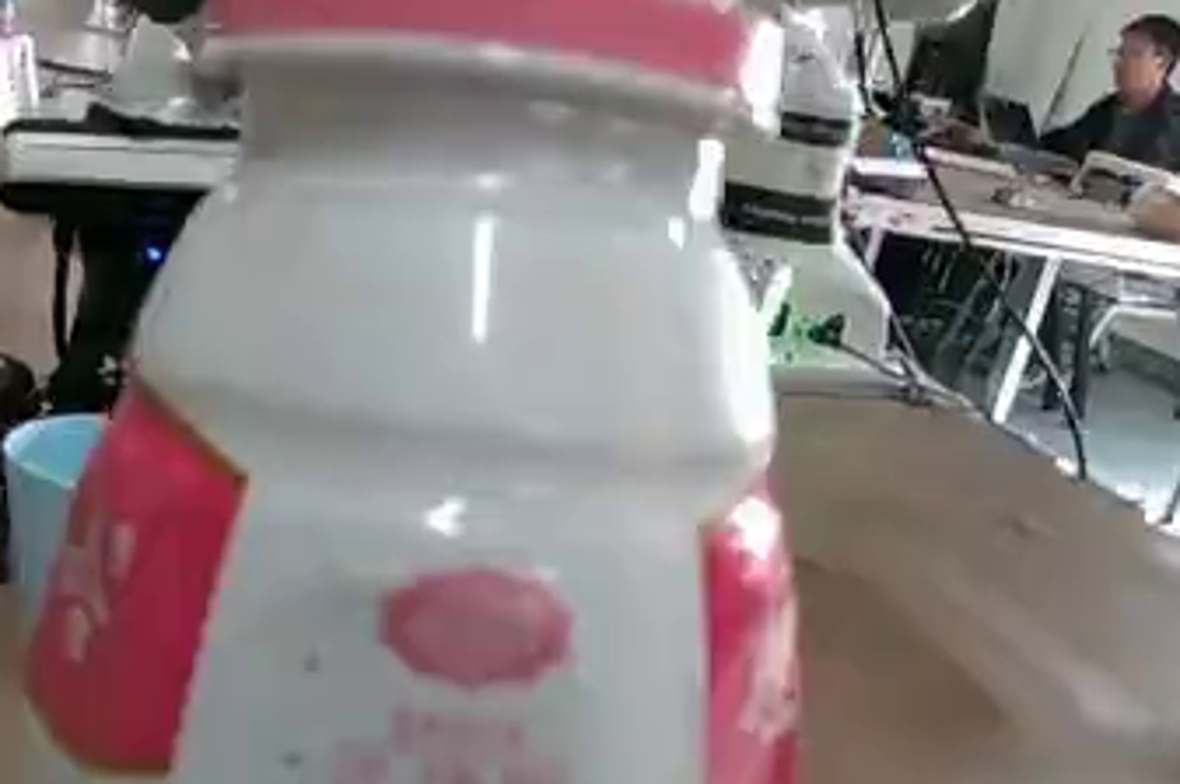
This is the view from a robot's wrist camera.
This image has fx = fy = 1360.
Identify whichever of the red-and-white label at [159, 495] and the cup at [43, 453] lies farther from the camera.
The cup
